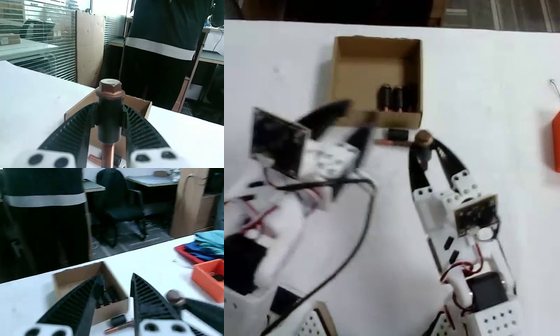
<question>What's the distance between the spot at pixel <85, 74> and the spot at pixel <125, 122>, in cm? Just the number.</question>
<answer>126</answer>
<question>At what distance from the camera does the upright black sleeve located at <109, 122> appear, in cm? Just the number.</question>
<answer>13</answer>
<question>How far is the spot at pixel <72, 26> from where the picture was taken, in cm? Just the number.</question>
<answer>115</answer>
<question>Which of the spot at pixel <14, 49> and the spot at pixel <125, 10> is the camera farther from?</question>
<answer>spot at pixel <125, 10></answer>
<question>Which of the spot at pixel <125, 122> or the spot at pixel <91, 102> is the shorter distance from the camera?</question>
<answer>spot at pixel <125, 122></answer>
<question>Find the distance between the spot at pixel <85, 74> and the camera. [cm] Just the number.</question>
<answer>136</answer>
